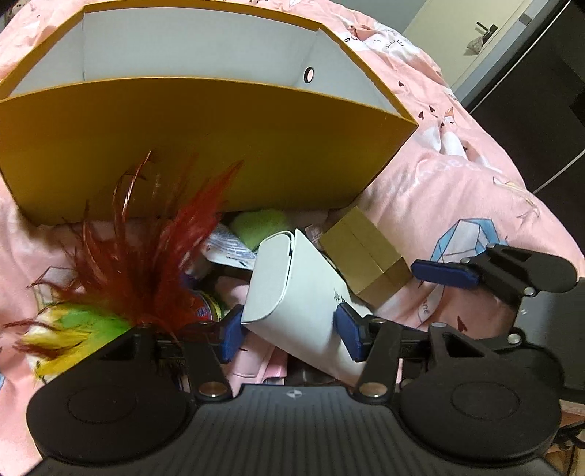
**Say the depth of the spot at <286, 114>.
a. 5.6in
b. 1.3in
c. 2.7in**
a. 5.6in

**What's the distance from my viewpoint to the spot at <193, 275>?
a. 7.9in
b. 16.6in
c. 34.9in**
a. 7.9in

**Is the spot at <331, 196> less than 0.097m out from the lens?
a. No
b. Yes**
a. No

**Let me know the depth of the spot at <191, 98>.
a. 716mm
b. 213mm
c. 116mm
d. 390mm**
c. 116mm

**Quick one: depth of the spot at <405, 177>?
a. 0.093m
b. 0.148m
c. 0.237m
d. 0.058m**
c. 0.237m

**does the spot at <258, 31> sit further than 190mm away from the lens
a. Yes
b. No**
a. Yes

